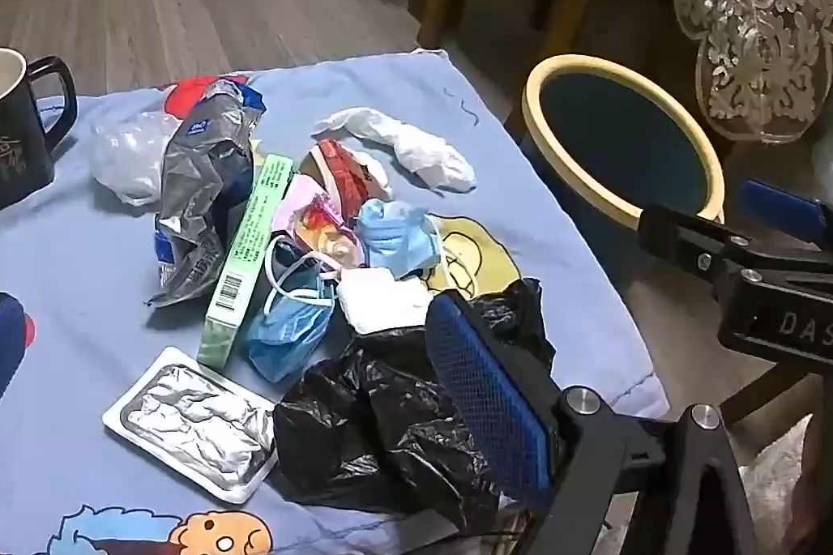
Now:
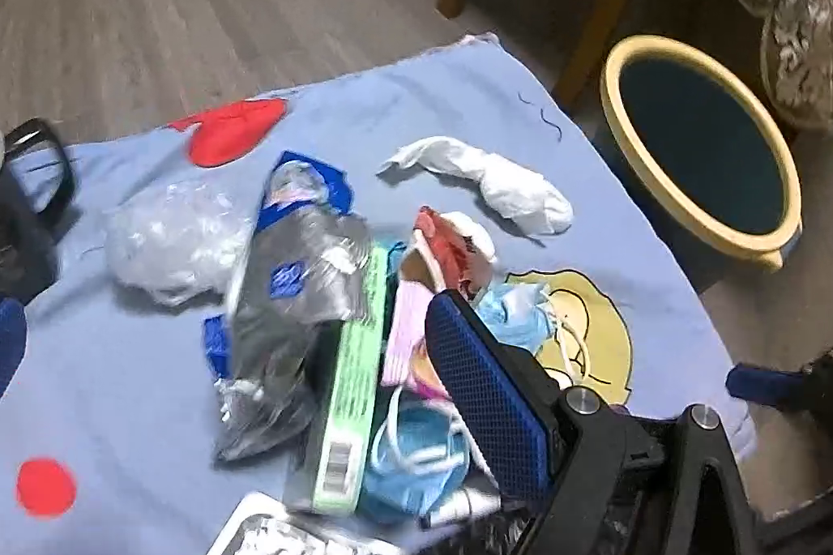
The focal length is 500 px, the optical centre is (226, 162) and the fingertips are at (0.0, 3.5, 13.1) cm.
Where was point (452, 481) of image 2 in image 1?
[320, 319]
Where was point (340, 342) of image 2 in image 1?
[245, 213]
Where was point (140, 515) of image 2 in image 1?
[81, 356]
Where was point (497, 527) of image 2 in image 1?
[356, 362]
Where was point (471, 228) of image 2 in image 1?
[369, 161]
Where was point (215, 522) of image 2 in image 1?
[139, 366]
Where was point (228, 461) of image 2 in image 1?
[155, 319]
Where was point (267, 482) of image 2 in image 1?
[187, 341]
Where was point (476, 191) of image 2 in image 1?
[391, 153]
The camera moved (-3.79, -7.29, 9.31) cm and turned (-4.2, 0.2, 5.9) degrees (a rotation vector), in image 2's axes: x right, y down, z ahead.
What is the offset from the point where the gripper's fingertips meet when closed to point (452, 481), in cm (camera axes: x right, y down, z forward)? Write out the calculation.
Same point in image 1: (320, 319)
Lens distortion: too large to triangulate
Depth by eye: about 16.0 cm
Right of the camera: about 9.4 cm
Down from the camera: about 13.2 cm
From the fingertips = (right, down, depth) - fingertips = (9.4, 13.2, 16.0) - (0.0, 3.5, 13.1) = (9.4, 9.7, 2.9) cm
Is that point where the fingertips would close? no
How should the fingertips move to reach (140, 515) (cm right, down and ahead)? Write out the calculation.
Same point in image 1: (81, 356)
Lens distortion: too large to triangulate
Depth by eye: about 21.3 cm
Right of the camera: about -4.5 cm
Down from the camera: about 18.7 cm
From the fingertips = (right, down, depth) - fingertips = (-4.5, 18.7, 21.3) - (0.0, 3.5, 13.1) = (-4.5, 15.2, 8.2) cm
Is that point where the fingertips would close? no
